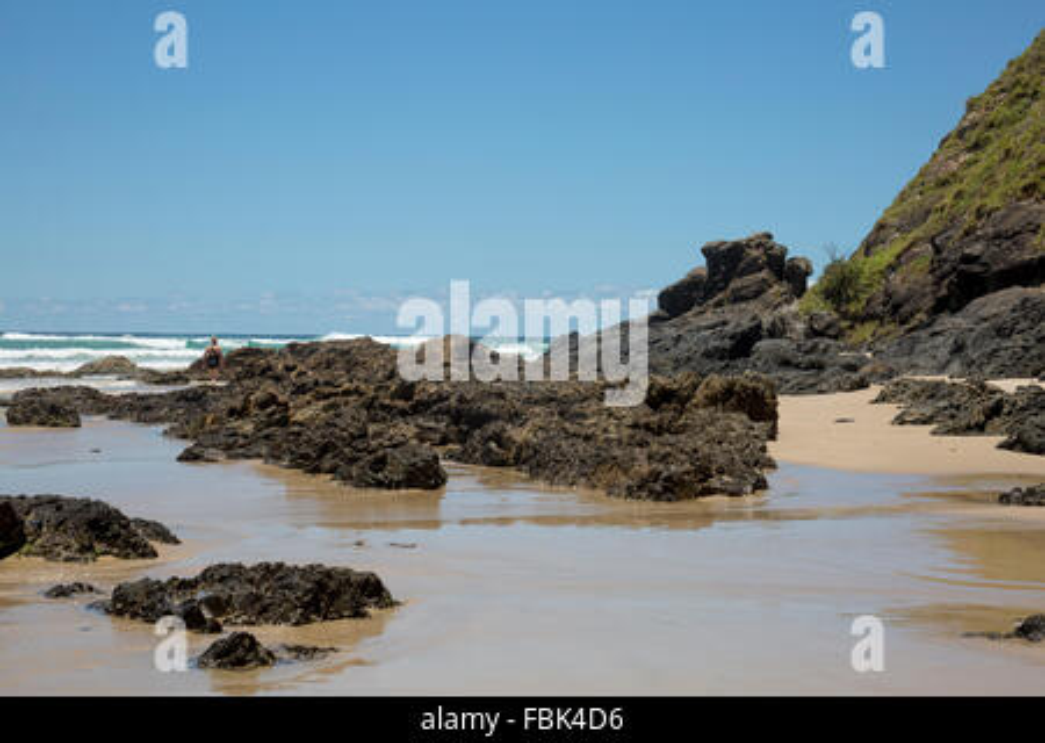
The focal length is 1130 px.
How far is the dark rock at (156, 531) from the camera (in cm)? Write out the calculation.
Opposite edges: (130, 520), (181, 542)
True size ≈ 40.0 cm
Apparent size = √((181 − 130)² + (542 − 520)²) = 56 px
Depth = focal length × true size ÷ apparent size = 1130 × 40.0 ÷ 56 = 807.1 cm
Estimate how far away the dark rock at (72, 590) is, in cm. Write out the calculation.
Opposite edges: (43, 593), (98, 587)
True size ≈ 30.8 cm
Apparent size = √((98 − 43)² + (593 − 587)²) = 55 px
Depth = focal length × true size ÷ apparent size = 1130 × 30.8 ÷ 55 = 632.8 cm
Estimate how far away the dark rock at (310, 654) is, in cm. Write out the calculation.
Opposite edges: (277, 651), (336, 651)
True size ≈ 26.4 cm
Apparent size = 336 − 277 = 59 px
Depth = focal length × true size ÷ apparent size = 1130 × 26.4 ÷ 59 = 505.6 cm
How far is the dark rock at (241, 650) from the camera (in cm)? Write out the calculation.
Opposite edges: (195, 660), (276, 656)
True size ≈ 34.6 cm
Apparent size = √((276 − 195)² + (660 − 656)²) = 81 px
Depth = focal length × true size ÷ apparent size = 1130 × 34.6 ÷ 81 = 482.7 cm
